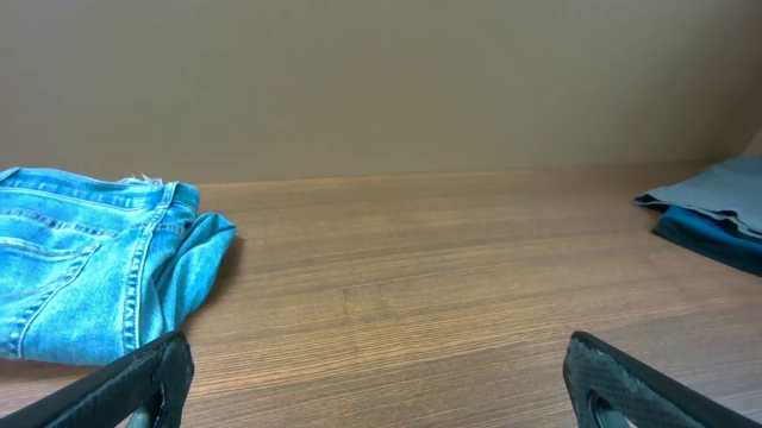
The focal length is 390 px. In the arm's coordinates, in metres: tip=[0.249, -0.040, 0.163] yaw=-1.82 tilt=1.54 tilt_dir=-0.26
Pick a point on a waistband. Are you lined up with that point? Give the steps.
Waistband: pixel (131, 194)
Going straight down, the gripper lands: below the image
Error right in the image ≈ -0.264 m
Error up in the image ≈ 0.313 m
Image right, in the arm's axes = (cos(yaw), sin(yaw)) = (cos(-1.82), sin(-1.82)) = (-0.247, -0.969)
Image up, in the arm's axes = (-sin(yaw), cos(yaw)) = (0.969, -0.247)
Move = error right × image right + error up × image up = -0.264 × (-0.247, -0.969) + 0.313 × (0.969, -0.247) = (0.369, 0.179) m
Goal = tip + move = (0.249, -0.040) + (0.369, 0.179) = (0.618, 0.139) m
Length of the move = √(0.369² + 0.179²) = 0.410 m
Lined up (within 0.02 m)? 0.410 ≥ 0.02, so no
